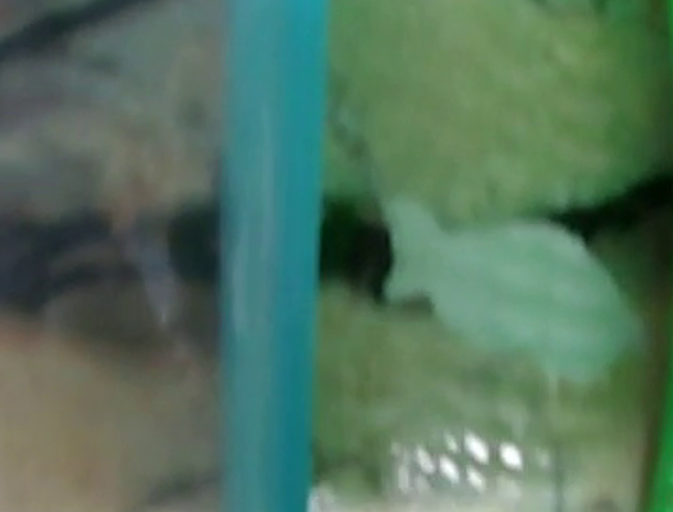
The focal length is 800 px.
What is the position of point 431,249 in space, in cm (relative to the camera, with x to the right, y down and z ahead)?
(1.3, -0.1, 11.2)

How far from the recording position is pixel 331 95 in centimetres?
10.4

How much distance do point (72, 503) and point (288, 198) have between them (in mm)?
57

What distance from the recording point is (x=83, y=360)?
0.107 metres

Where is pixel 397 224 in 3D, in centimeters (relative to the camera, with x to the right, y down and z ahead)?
(0.8, -0.4, 11.0)

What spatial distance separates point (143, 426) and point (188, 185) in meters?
0.036

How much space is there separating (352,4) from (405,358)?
5.1cm

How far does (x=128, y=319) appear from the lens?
107 millimetres

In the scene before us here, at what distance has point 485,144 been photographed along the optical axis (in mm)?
111

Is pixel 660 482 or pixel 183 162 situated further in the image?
pixel 660 482

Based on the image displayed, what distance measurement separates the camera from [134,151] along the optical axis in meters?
0.103

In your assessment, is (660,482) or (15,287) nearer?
(15,287)

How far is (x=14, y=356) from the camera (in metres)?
0.104

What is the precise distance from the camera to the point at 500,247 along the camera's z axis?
115 millimetres

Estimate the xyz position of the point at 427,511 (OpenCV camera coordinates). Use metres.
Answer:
(0.015, 0.041, 0.122)

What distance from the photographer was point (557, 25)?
0.111 m

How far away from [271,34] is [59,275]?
4.3 cm

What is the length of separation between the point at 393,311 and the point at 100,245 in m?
0.042

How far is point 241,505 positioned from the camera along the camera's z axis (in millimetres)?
115

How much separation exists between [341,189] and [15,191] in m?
0.044
